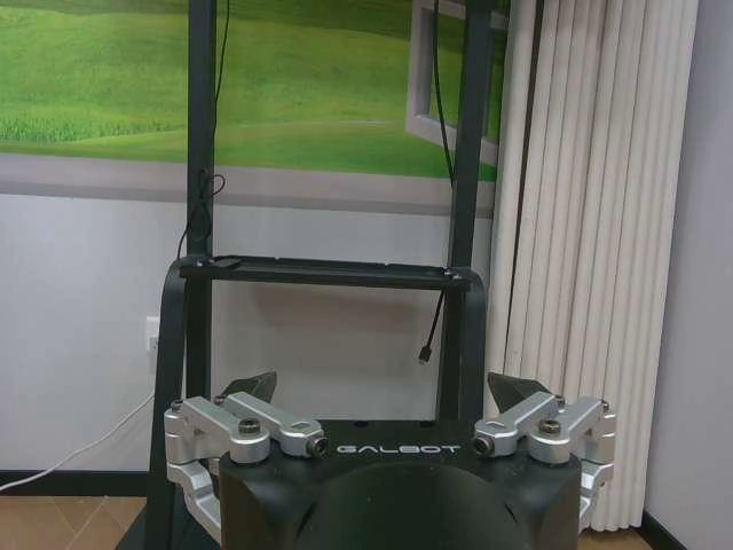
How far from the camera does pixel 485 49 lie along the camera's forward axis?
0.838 metres

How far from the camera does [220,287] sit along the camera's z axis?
1.001 meters

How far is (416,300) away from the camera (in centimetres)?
103.6

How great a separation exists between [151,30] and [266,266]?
1.873 feet

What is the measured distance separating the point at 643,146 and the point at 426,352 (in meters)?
0.591

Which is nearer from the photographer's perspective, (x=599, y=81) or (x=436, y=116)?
(x=599, y=81)

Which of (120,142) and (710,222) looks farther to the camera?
(120,142)

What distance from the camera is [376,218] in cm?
100.7

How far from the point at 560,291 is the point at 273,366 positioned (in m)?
0.646

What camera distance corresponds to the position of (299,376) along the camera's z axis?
1.043 metres

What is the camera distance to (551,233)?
2.927ft

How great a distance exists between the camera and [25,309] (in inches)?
38.36

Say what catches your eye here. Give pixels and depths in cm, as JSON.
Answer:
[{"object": "black TV stand", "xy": [333, 274], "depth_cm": 72.0}]

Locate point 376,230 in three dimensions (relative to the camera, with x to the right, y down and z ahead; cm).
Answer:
(3.5, -10.6, 101.1)

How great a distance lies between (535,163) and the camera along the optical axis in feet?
2.875

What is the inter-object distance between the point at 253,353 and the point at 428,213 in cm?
51.1

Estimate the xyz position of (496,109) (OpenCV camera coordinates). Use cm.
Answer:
(29.8, -37.0, 97.9)
